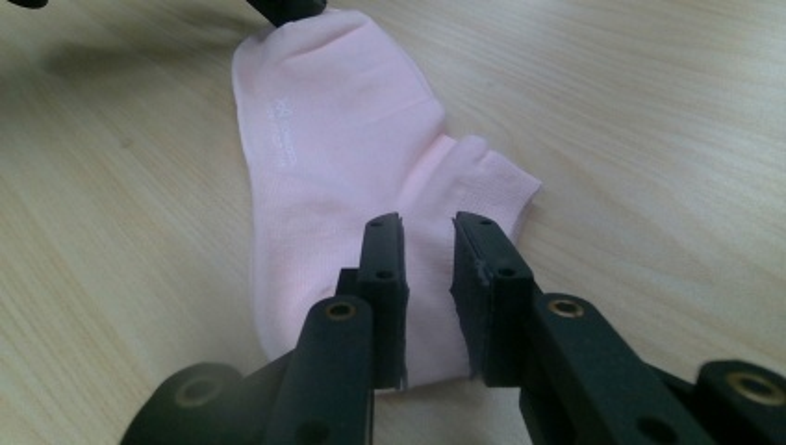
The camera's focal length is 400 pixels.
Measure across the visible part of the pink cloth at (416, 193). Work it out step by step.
True size: about 9.7 cm
Edges: (254, 208), (538, 183)
Size in pixels = sqrt((538 - 254)^2 + (208 - 183)^2) = 285 px
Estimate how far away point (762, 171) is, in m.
0.148
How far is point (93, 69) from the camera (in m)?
0.207
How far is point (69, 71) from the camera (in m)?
0.208
